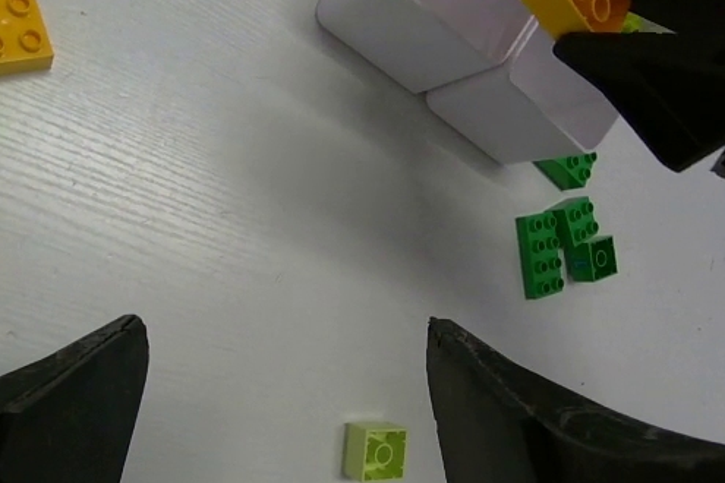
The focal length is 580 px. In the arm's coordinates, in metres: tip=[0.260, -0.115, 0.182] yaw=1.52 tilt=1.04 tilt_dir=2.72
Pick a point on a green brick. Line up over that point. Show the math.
Green brick: at (377, 444)
Going straight down, the gripper lands at: (123, 313)
Gap right in the image ≈ 0.148 m
Gap up in the image ≈ -0.081 m
Image right, in the arm's axes = (cos(yaw), sin(yaw)) = (cos(1.52), sin(1.52)) = (0.051, 0.999)
Image up, in the arm's axes = (-sin(yaw), cos(yaw)) = (-0.999, 0.051)
Move = gap right × image right + gap up × image up = 0.148 × (0.051, 0.999) + (-0.081) × (-0.999, 0.051) = (0.088, 0.144) m
Target = tip + move = (0.260, -0.115) + (0.088, 0.144) = (0.348, 0.029) m
Distance to move = √(0.088² + 0.144²) = 0.169 m
Lined up to begin with (within 0.02 m)? 0.169 ≥ 0.02, so no
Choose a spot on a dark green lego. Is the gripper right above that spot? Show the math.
Dark green lego: at (590, 261)
Going straight down, the gripper lands at: (123, 313)
Gap right in the image ≈ 0.346 m
Gap up in the image ≈ 0.037 m
Image right, in the arm's axes = (cos(yaw), sin(yaw)) = (cos(1.52), sin(1.52)) = (0.051, 0.999)
Image up, in the arm's axes = (-sin(yaw), cos(yaw)) = (-0.999, 0.051)
Move = gap right × image right + gap up × image up = 0.346 × (0.051, 0.999) + 0.037 × (-0.999, 0.051) = (-0.019, 0.348) m
Target = tip + move = (0.260, -0.115) + (-0.019, 0.348) = (0.241, 0.233) m
Distance to move = √((-0.019)² + 0.348²) = 0.349 m
Lined up (within 0.02 m)? 0.349 ≥ 0.02, so no
